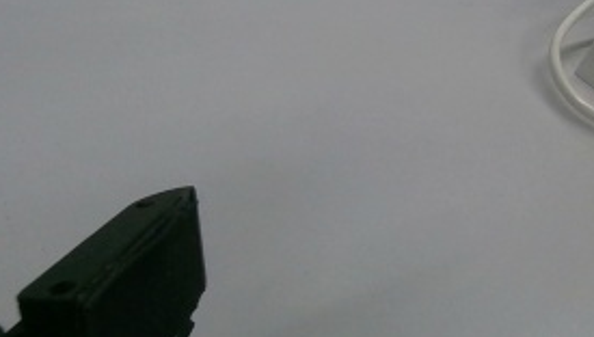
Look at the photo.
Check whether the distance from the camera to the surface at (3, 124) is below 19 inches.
yes
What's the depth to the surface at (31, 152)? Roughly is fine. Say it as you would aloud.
eight inches
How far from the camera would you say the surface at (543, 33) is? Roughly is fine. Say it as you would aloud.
twelve inches
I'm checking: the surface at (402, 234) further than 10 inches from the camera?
no
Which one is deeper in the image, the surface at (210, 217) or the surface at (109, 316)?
the surface at (210, 217)
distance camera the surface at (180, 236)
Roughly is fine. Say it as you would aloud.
three inches
